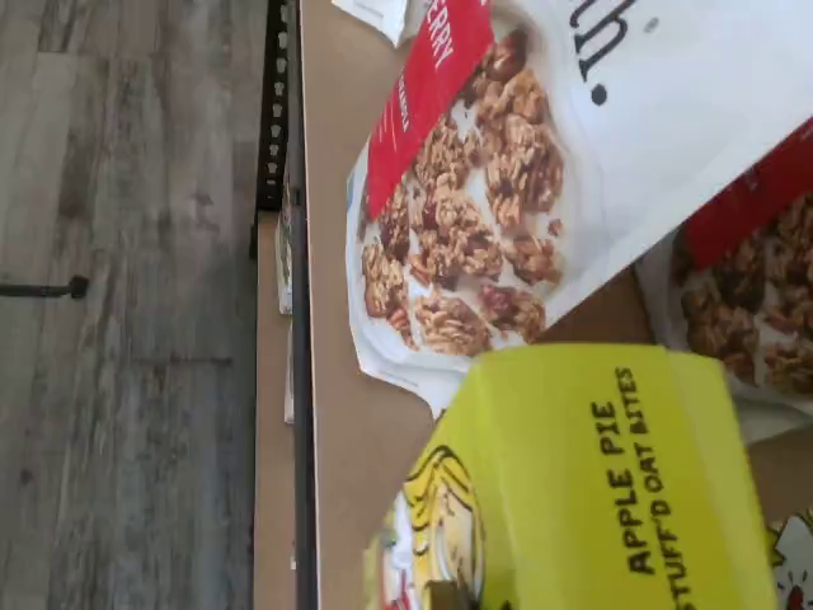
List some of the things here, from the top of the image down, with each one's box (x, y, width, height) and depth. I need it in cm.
- white granola bag: [346, 0, 467, 416], 20.1 cm
- white granola bag: [636, 121, 177, 293], 28.7 cm

